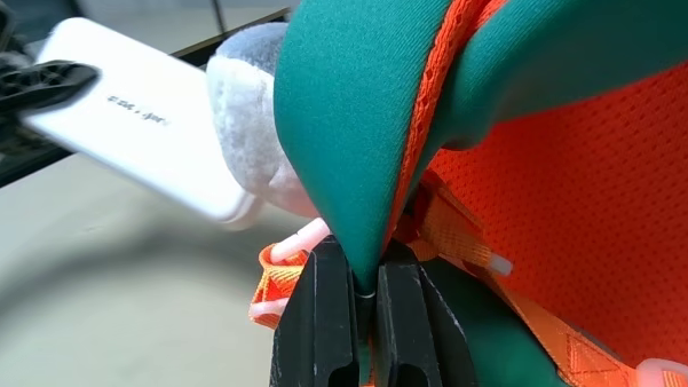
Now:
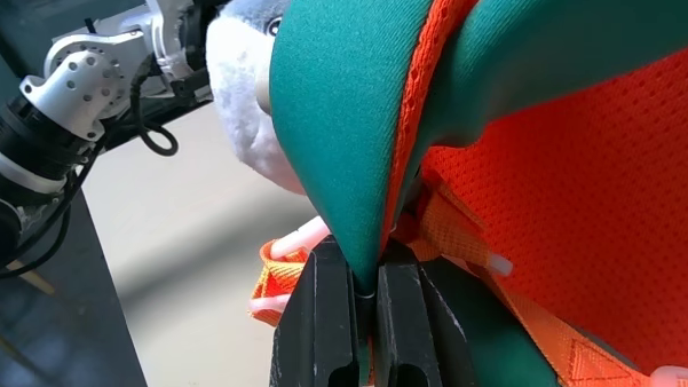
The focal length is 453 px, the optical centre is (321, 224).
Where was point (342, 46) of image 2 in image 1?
moved
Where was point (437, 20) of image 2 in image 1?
moved
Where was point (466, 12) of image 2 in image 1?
moved
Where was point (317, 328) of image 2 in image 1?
on the gripper
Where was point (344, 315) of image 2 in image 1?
on the gripper
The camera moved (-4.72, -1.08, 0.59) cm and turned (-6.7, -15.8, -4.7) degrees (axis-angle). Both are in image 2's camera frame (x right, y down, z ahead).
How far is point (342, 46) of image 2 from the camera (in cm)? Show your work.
In image 1: it moved, so can't triangulate
Depth by eye ≈ 9.1 cm
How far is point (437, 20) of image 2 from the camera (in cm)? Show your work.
In image 1: it moved, so can't triangulate
Depth by eye ≈ 8.3 cm
